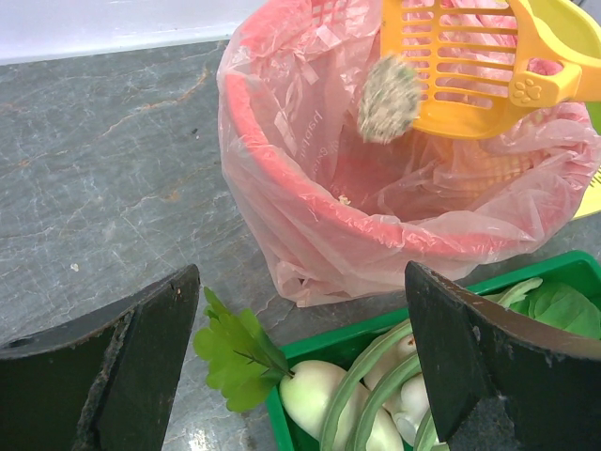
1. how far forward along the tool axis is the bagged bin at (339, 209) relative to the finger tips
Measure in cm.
5.0 cm
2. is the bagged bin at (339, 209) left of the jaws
nope
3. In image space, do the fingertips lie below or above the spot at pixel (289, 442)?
above
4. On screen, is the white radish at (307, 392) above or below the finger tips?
below
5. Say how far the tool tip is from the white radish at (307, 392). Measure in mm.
173 mm
